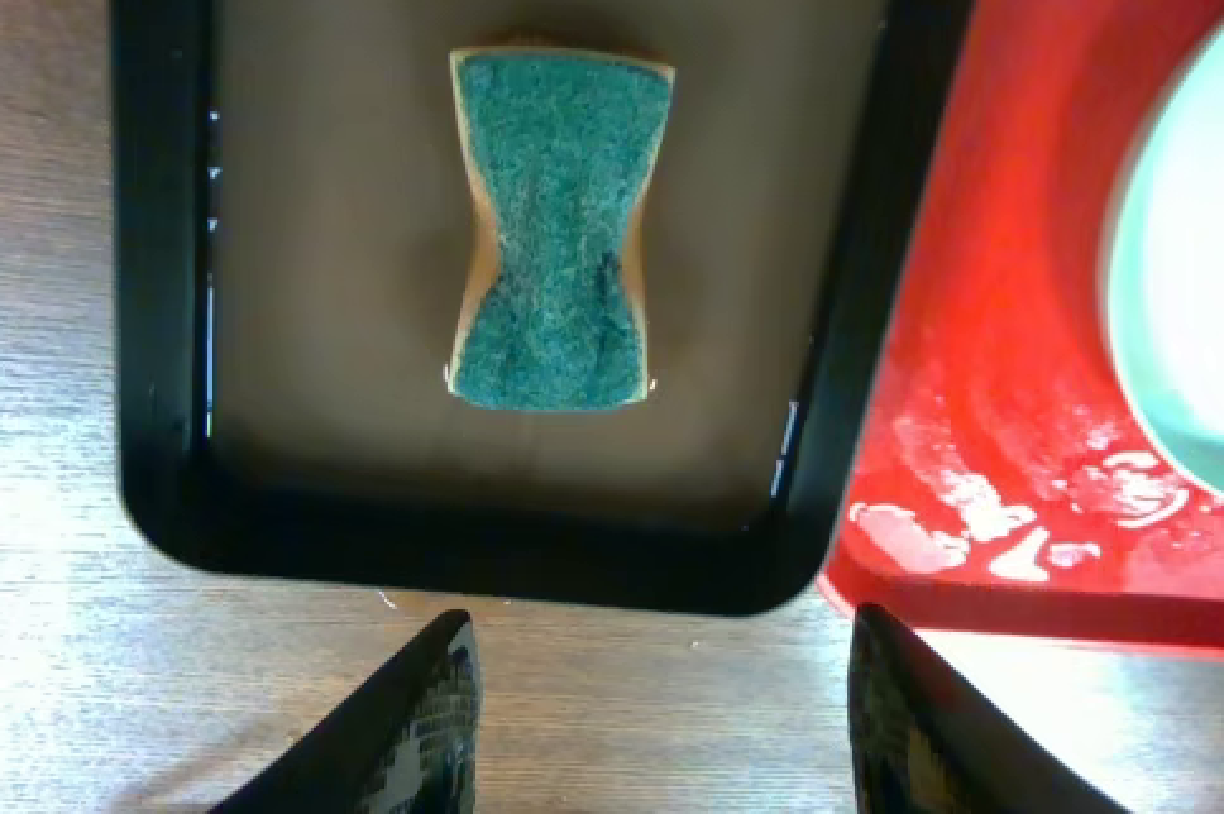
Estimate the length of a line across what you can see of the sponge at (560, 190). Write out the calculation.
True size ≈ 9.1 cm
Opposite edges: (559, 411), (562, 49)
Size in the image = sqrt((562 - 559)^2 + (411 - 49)^2) = 362 px
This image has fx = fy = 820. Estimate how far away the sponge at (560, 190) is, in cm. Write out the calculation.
Distance from the camera = focal length * true size / size in the image = 820 * 9.1 / 362 = 20.6 cm
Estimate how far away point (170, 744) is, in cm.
27.7
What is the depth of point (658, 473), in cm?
25.9
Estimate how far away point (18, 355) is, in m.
0.229
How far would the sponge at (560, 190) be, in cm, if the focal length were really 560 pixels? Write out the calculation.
Distance from the camera = focal length * true size / size in the image = 560 * 9.1 / 362 = 14.1 cm
